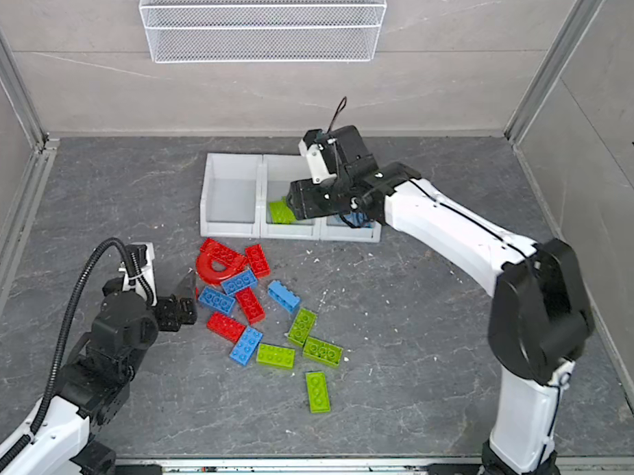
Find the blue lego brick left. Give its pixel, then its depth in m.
(216, 301), 0.933 m
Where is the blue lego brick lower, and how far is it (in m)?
(243, 348), 0.881 m
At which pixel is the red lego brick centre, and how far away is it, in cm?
(245, 297), 93.6 cm
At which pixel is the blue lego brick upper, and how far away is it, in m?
(244, 279), 0.958 m
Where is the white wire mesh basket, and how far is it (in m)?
(341, 24), 0.897 m
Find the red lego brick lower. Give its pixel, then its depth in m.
(226, 326), 0.901 m
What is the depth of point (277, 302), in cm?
94.6
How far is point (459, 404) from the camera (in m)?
0.840
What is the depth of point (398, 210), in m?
0.636
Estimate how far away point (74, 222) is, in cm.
107.2
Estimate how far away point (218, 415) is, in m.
0.822
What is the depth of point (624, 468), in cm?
78.9
